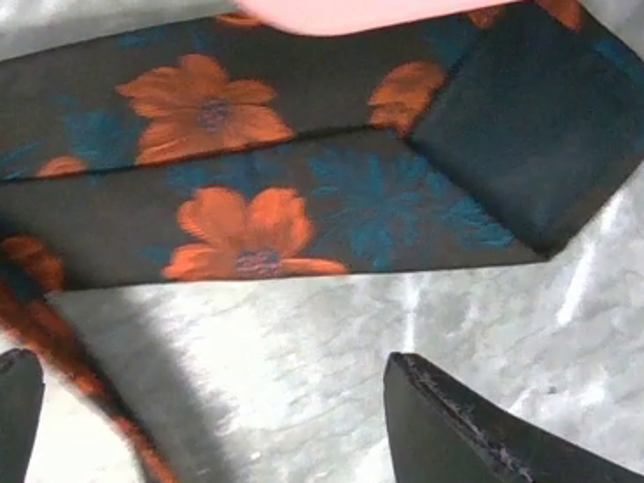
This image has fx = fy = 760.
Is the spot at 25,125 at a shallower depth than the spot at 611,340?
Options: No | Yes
Yes
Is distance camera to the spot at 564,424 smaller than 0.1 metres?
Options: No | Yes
No
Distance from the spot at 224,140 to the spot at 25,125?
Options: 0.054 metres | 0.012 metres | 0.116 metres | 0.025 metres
0.054 metres
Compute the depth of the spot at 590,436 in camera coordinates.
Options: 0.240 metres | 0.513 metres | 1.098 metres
0.240 metres
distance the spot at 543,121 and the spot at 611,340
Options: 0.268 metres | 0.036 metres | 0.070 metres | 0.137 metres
0.070 metres
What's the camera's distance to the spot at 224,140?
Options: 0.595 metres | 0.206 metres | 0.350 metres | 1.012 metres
0.206 metres
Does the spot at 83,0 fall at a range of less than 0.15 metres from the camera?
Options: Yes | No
No
